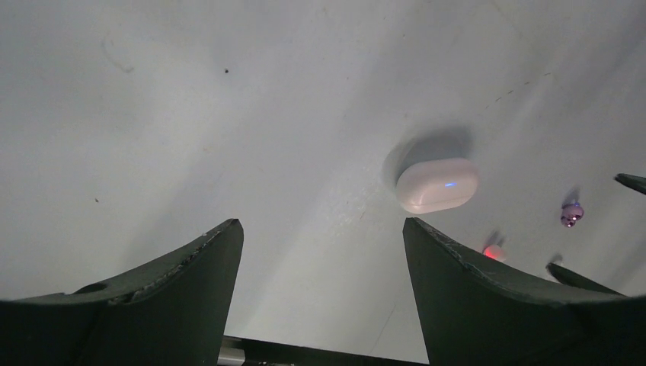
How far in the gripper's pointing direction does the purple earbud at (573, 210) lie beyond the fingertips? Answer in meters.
Approx. 0.116 m.
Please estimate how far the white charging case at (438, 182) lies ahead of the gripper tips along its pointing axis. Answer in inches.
Still 2.5 in.
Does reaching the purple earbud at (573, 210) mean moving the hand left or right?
Looks like right.
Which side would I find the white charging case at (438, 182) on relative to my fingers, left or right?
Confirmed: right.
